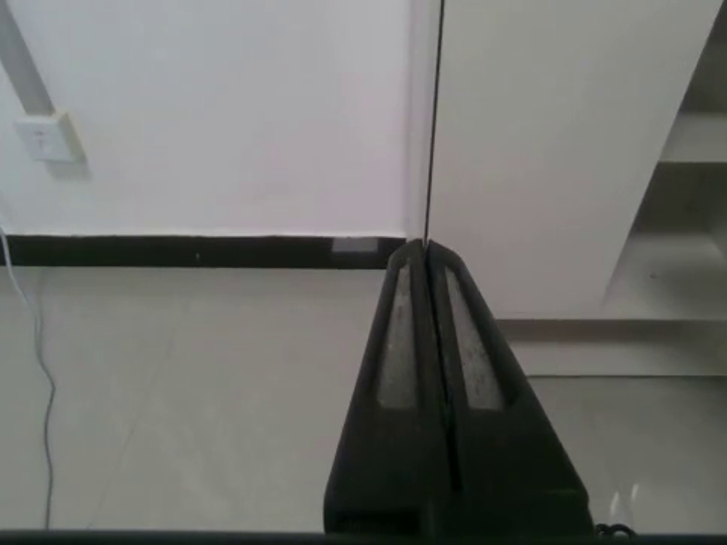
Ranking point <143, 123> and point <627, 226> by depth, the farther comes out as point <143, 123>.
Point <8, 406> is at a depth of sixty-eight centimetres.
Between point <235, 460> and point <168, 270>, the one that lies farther from the camera is point <168, 270>.
Point <521, 221> lies at a distance from point <8, 406> of about seventy-one centimetres.
From the look of it, point <521, 221> is fifty-two centimetres from the camera.
Point <376, 49> appears at a camera distance of sixty-four centimetres.
A string stretched from point <627, 226> to point <143, 123> would measure sixty-five centimetres.
